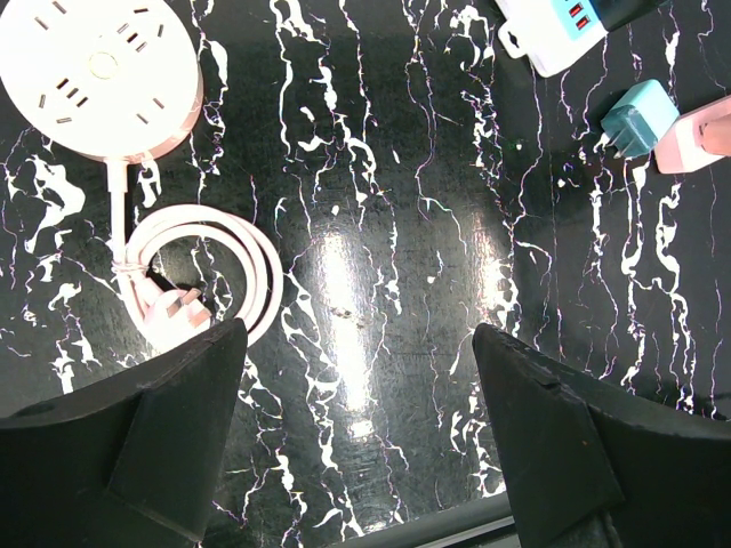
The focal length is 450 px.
[request] If a person has spotted the white charger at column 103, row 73, is looking leftward in the picture the right advice for finding the teal plug?
[reply] no
[request] Suppose a caption reads 'the teal plug appears on the right side of the white charger'. Is the caption correct?
[reply] yes
